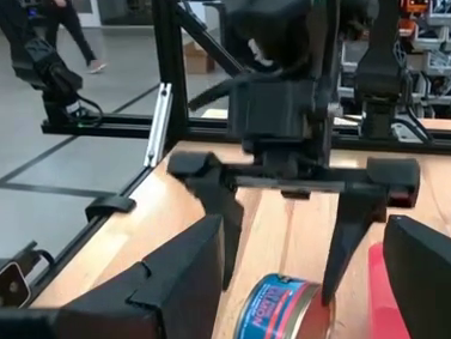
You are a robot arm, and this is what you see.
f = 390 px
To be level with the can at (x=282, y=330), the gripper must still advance 0.090 meters.
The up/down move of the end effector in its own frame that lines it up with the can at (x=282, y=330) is 0.124 meters down.
